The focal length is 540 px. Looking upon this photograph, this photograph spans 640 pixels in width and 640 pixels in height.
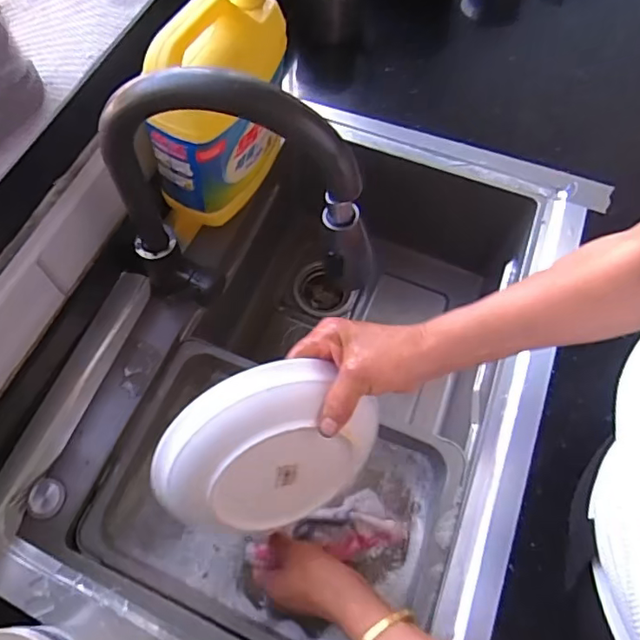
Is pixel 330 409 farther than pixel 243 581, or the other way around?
pixel 243 581

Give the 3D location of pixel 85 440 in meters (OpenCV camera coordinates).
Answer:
(-0.259, 0.129, 0.582)

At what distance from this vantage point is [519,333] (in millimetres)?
440

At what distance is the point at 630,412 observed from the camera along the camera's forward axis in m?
0.33

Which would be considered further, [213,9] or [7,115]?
[7,115]

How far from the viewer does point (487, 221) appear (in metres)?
0.81

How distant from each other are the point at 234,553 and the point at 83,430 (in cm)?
21.0

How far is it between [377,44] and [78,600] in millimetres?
866

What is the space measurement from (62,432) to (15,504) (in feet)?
0.26

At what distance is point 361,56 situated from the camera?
874 mm

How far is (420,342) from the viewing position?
427 mm

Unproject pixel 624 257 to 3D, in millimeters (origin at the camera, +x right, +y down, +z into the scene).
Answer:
(225, -50, 424)

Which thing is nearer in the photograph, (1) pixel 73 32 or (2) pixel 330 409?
(2) pixel 330 409

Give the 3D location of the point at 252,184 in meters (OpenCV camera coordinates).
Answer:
(-0.086, -0.170, 0.649)

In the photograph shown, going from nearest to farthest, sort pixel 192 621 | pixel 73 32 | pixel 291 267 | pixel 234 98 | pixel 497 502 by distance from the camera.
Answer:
1. pixel 234 98
2. pixel 192 621
3. pixel 497 502
4. pixel 73 32
5. pixel 291 267

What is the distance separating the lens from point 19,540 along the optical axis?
0.53 metres

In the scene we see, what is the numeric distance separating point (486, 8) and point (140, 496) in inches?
40.65

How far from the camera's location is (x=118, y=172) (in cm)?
44.8

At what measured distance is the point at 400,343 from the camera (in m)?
0.42

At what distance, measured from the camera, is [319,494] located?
0.50m

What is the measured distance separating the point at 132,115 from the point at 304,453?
0.30 m

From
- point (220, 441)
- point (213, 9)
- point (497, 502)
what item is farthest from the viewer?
point (497, 502)

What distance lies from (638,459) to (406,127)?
0.60 m
